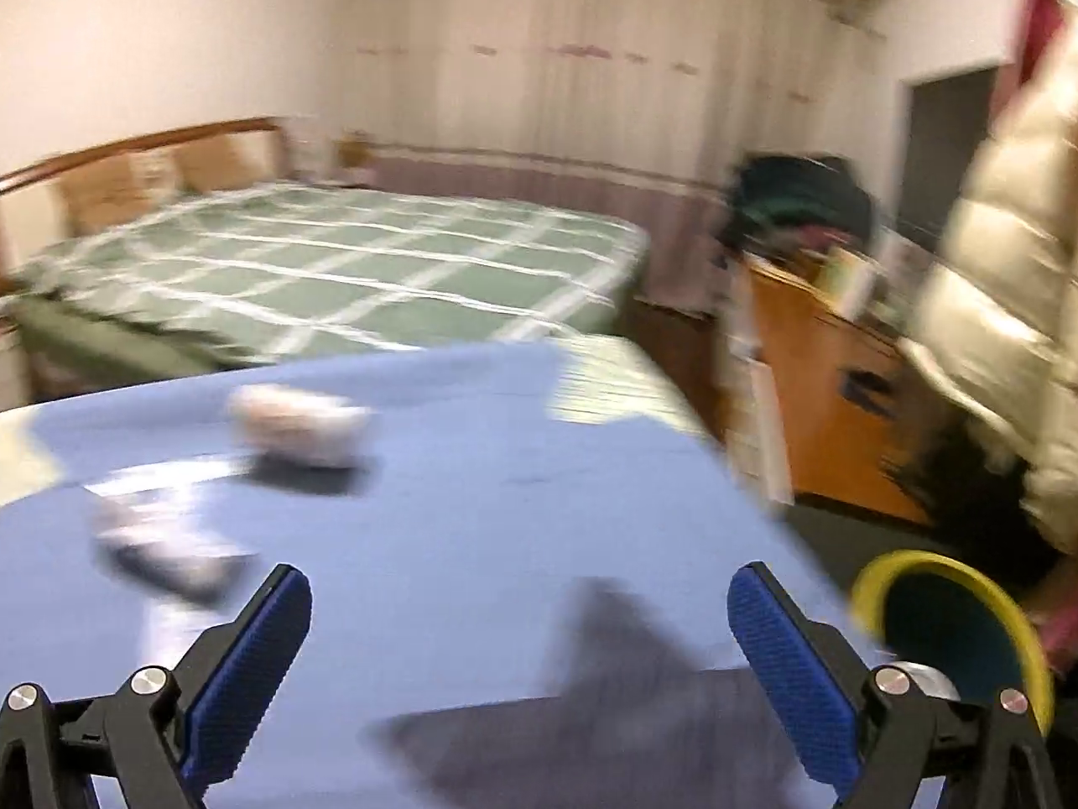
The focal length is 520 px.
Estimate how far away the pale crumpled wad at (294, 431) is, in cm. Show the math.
True span ≈ 4.8 cm
Opposite edges: (288, 463), (303, 389)
Apparent span = √((303 − 288)² + (463 − 389)²) = 76 px
Distance = focal length × true span ÷ apparent span = 520 × 4.8 ÷ 76 = 32.8 cm
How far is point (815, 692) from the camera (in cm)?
6.7
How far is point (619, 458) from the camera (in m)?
0.357
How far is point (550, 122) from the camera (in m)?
2.564
